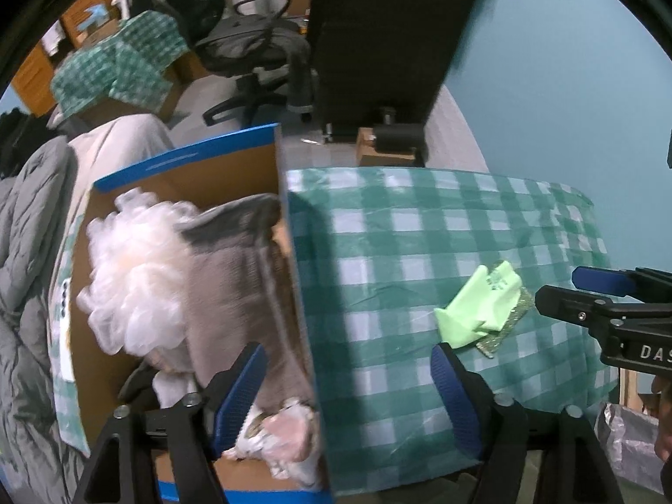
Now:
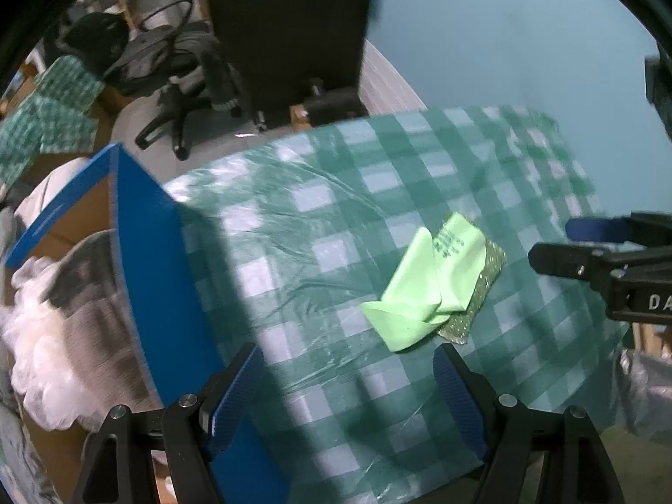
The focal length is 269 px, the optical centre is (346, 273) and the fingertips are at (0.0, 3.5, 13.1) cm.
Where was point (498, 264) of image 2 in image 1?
[526, 305]
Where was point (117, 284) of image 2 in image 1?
[273, 241]
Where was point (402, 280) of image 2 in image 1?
[462, 299]
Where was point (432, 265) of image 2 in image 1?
[483, 293]
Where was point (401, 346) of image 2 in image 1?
[455, 345]
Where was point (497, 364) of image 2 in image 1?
[512, 381]
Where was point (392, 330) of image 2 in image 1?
[451, 332]
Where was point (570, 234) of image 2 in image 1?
[577, 282]
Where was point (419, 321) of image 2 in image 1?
[469, 330]
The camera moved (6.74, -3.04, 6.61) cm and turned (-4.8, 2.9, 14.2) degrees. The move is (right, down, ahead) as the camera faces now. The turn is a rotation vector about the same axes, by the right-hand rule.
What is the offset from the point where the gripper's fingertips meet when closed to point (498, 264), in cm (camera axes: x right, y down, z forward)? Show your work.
Same point in image 1: (526, 305)
Lens distortion: too large to triangulate
Depth by eye ≈ 22.9 cm
Right of the camera ≈ 14.5 cm
Down from the camera ≈ -0.9 cm
From the fingertips = (right, down, depth) − fingertips = (14.5, -0.9, 22.9) − (0.0, 3.5, 13.1) = (14.5, -4.4, 9.8) cm
Would the fingertips close on that exact spot? no
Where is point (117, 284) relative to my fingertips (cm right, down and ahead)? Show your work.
Same point in image 1: (273, 241)
Lens distortion: too large to triangulate
Depth by eye ≈ 12.2 cm
Right of the camera ≈ -14.3 cm
Down from the camera ≈ 0.7 cm
From the fingertips = (right, down, depth) − fingertips = (-14.3, 0.7, 12.2) − (0.0, 3.5, 13.1) = (-14.3, -2.8, -0.9) cm
Would the fingertips close on that exact spot? no
